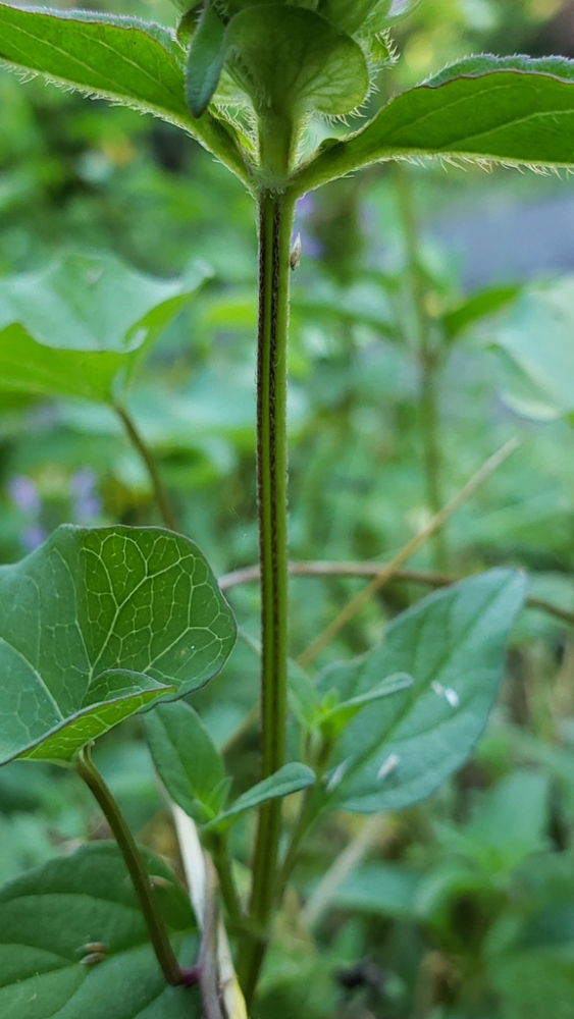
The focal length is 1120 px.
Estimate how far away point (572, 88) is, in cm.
6.3
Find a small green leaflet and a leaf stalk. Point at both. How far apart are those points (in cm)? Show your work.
Small green leaflet: at (434, 696), depth ≈ 8.9 cm
Leaf stalk: at (135, 869), depth ≈ 7.1 cm
Difference across the image ≈ 2.3 cm
Depth difference = 8.9 - 7.1 = 1.8 cm
Straight-line distance = √(difference across the image² + depth difference²) = √(2.3² + 1.8²) = 2.9 cm
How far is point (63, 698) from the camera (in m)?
0.072
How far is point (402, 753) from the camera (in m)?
0.086
